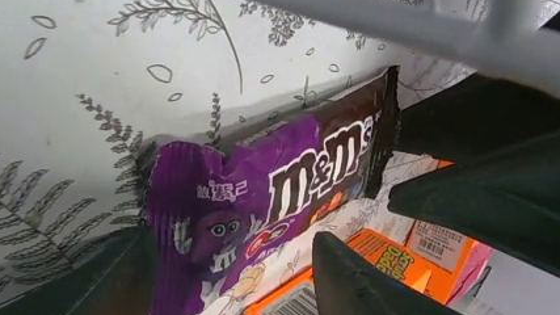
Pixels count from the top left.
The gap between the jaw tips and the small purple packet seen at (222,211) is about 0.5 in.
